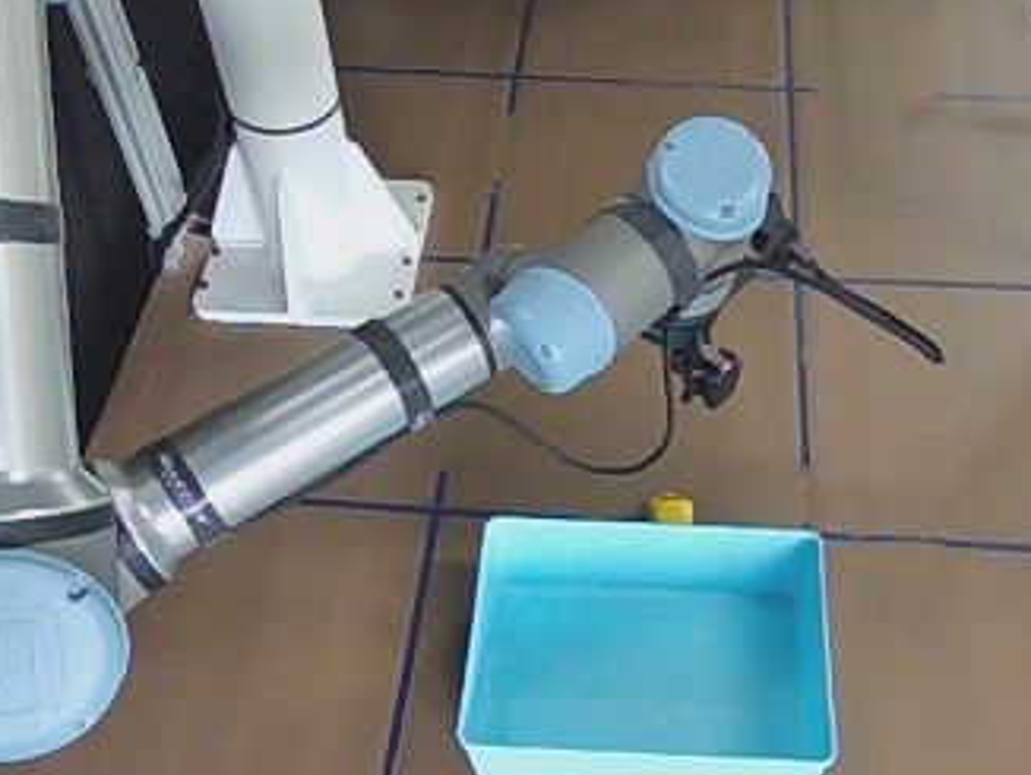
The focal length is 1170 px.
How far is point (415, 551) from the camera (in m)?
1.224
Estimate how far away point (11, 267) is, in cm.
57.8
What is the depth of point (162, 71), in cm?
128.4
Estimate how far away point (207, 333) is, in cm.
140.4
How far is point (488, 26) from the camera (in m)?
1.789
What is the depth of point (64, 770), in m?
1.087
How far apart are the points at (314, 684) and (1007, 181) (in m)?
1.133
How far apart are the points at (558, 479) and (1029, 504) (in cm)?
51.1
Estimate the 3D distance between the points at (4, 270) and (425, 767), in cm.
62.6
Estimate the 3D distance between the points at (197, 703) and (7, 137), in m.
0.660
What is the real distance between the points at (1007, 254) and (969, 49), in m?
0.467
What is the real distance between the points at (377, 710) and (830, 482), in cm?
54.2
